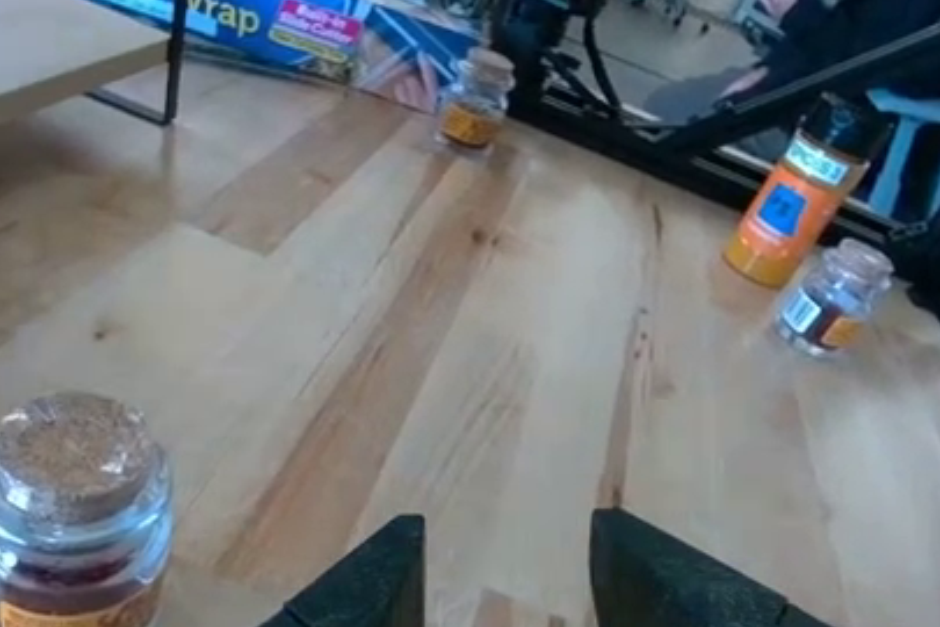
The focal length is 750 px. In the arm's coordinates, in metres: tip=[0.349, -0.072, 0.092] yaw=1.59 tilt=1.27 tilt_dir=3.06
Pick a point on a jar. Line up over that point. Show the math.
Jar: pixel (68, 488)
Spot straight below the gripper: below the image
Gap right in the image ≈ -0.070 m
Gap up in the image ≈ 0.028 m
Image right, in the arm's axes = (cos(yaw), sin(yaw)) = (cos(1.59), sin(1.59)) = (-0.019, 1.000)
Image up, in the arm's axes = (-sin(yaw), cos(yaw)) = (-1.000, -0.019)
Move = gap right × image right + gap up × image up = -0.070 × (-0.019, 1.000) + 0.028 × (-1.000, -0.019) = (-0.027, -0.071) m
Target = tip + move = (0.349, -0.072) + (-0.027, -0.071) = (0.322, -0.143) m
Length of the move = √((-0.027)² + (-0.071)²) = 0.076 m
Lined up before moving (within 0.02 m)? 0.076 ≥ 0.02, so no
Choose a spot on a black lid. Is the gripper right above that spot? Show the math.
Black lid: pixel (848, 126)
Spot straight below the gripper: below the image
Gap right in the image ≈ 0.236 m
Gap up in the image ≈ 0.375 m
Image right, in the arm's axes = (cos(yaw), sin(yaw)) = (cos(1.59), sin(1.59)) = (-0.019, 1.000)
Image up, in the arm's axes = (-sin(yaw), cos(yaw)) = (-1.000, -0.019)
Move = gap right × image right + gap up × image up = 0.236 × (-0.019, 1.000) + 0.375 × (-1.000, -0.019) = (-0.379, 0.229) m
Target = tip + move = (0.349, -0.072) + (-0.379, 0.229) = (-0.030, 0.157) m
Length of the move = √((-0.379)² + 0.229²) = 0.443 m
Lined up (within 0.02 m)? 0.443 ≥ 0.02, so no
